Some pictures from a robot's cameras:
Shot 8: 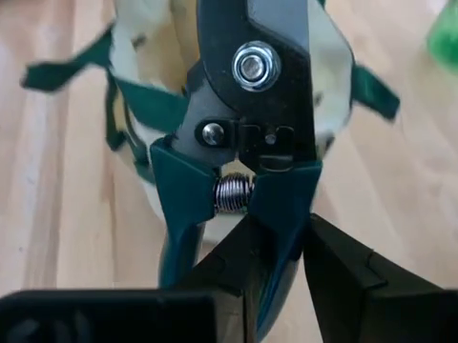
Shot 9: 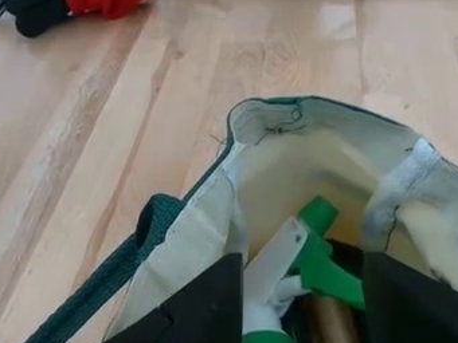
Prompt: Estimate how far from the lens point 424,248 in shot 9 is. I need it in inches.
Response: About 5.5 inches from the camera.

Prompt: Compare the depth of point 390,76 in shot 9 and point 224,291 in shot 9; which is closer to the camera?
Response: Point 224,291 in shot 9 is closer to the camera.

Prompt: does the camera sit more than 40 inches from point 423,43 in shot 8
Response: No.

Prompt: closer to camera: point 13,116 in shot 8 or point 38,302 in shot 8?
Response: The nearer one is point 38,302 in shot 8.

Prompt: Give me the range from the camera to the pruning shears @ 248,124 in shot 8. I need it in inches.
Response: I'd estimate 3.5 inches.

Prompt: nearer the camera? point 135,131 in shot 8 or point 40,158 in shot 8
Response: Point 135,131 in shot 8 is nearer the lens.

